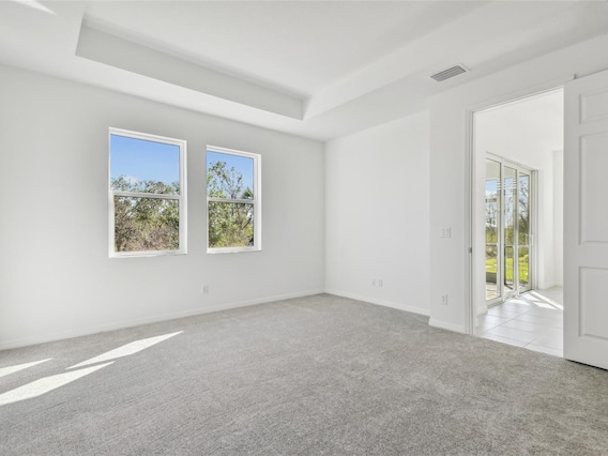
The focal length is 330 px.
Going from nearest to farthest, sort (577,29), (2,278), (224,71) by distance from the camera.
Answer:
1. (577,29)
2. (2,278)
3. (224,71)

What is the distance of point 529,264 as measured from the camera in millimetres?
6208

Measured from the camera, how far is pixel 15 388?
2.44m

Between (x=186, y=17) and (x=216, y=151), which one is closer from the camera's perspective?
(x=186, y=17)

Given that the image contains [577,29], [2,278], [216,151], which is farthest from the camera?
[216,151]

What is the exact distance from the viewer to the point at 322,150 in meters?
6.07

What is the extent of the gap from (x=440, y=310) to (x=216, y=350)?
2555 mm

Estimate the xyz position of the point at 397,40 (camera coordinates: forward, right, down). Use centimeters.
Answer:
(322, 93, -187)

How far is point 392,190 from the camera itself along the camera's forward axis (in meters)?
4.92

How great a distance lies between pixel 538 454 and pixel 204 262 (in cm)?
396

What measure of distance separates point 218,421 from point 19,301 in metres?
2.71

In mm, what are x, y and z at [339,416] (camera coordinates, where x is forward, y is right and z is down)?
(2016, 224, 1171)

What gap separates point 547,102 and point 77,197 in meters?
5.89

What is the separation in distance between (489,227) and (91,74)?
222 inches

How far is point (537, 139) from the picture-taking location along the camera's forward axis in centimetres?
569

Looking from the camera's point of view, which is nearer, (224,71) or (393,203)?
(224,71)

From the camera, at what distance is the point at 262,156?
5241 millimetres

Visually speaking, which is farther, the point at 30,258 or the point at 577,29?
the point at 30,258

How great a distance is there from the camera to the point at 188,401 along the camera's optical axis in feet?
7.29

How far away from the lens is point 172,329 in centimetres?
382

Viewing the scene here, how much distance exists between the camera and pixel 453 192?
3.73 m

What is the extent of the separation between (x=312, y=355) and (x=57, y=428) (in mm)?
1865

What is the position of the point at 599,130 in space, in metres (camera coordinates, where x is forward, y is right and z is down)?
(2.68, 2.46, -0.82)
